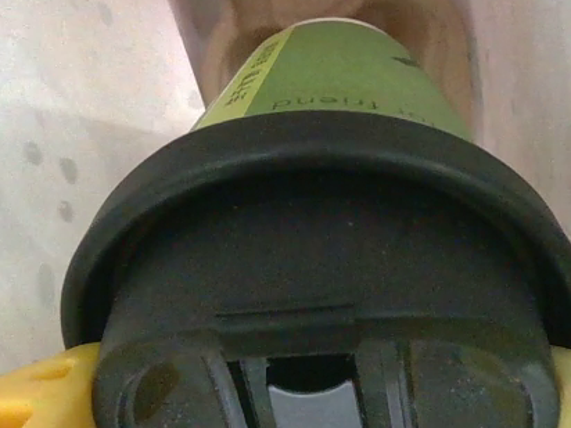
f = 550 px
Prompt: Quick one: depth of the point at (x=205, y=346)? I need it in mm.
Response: 66 millimetres

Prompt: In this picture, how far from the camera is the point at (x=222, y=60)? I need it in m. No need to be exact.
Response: 0.22 metres

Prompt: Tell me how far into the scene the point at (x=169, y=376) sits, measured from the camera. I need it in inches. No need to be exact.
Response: 3 inches

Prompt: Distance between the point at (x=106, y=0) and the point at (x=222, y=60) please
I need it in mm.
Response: 58 millimetres

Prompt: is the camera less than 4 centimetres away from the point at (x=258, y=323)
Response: Nope

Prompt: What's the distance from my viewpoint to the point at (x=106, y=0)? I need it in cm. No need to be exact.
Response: 17 centimetres

